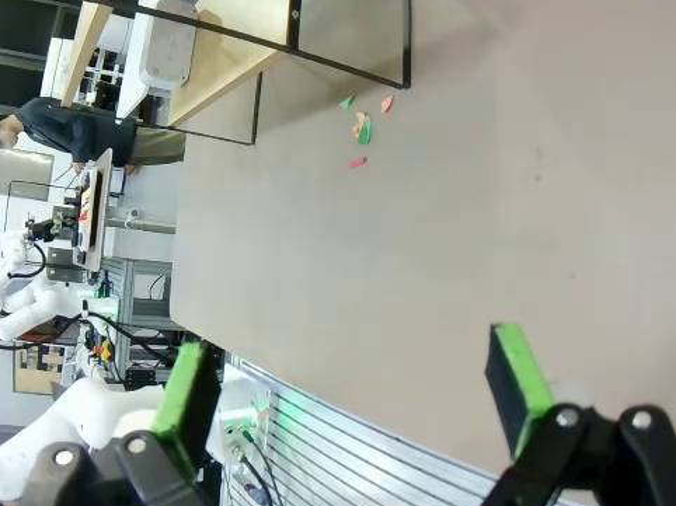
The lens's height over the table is three hundred seventy-six millimetres.
